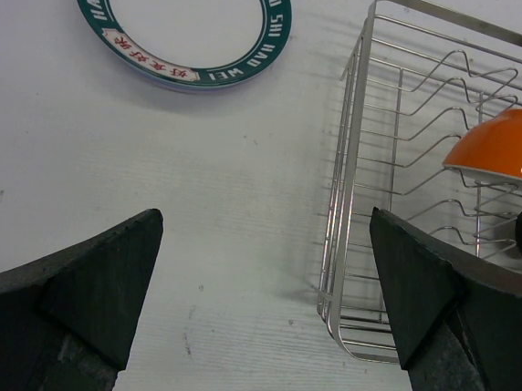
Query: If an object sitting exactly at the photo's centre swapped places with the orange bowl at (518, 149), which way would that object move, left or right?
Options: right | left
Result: right
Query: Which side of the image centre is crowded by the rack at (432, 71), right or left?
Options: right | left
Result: right
